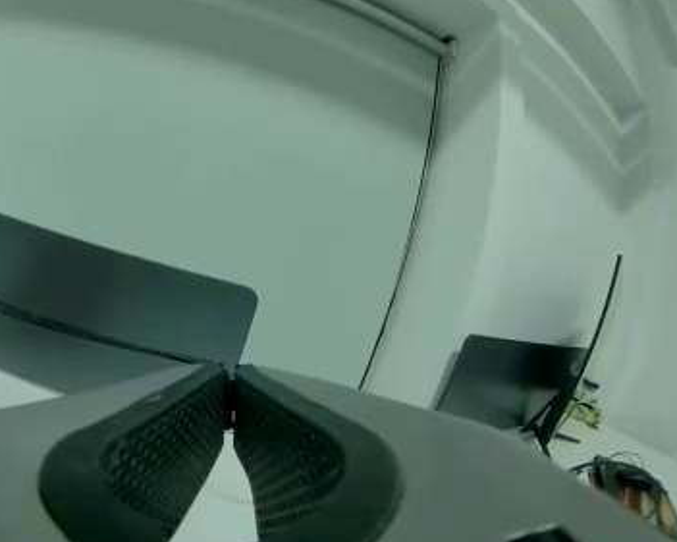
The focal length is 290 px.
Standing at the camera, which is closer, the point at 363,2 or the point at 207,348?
the point at 207,348

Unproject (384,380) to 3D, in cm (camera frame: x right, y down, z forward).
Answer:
(12.8, 28.6, 79.3)

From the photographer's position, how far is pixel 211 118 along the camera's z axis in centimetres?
53.5

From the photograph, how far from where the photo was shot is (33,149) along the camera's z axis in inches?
14.33

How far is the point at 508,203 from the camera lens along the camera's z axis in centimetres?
67.2

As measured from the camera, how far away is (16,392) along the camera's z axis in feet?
0.82

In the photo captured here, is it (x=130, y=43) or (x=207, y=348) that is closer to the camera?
(x=207, y=348)

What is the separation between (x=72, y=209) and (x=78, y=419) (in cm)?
64.2

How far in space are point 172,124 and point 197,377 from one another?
61.3cm

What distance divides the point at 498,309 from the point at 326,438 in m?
0.74

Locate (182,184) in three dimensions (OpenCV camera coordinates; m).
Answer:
(-0.323, -0.182, 0.535)

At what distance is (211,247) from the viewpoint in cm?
59.0

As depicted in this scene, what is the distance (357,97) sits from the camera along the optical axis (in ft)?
2.24

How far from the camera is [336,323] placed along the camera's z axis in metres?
0.76

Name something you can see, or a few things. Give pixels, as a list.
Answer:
- string (39, 319)

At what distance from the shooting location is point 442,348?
2.220ft

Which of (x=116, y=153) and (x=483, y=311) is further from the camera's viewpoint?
(x=483, y=311)

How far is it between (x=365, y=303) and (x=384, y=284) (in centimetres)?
7.3
